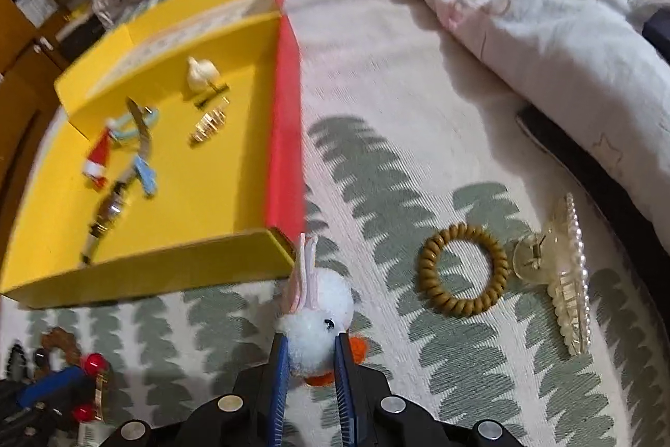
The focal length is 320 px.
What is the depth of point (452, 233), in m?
0.18
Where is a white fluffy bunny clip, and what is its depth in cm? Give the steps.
Position in the image: (316, 296)
Opposite edges: (283, 302), (351, 320)
Size in pixels = √((351 - 283)² + (320 - 302)²) = 70 px
Real size ≈ 2.9 cm
Depth = focal length · real size / size in pixels = 320 · 2.9 / 70 = 13.3 cm
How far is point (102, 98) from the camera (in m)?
0.30
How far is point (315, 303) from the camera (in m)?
0.12
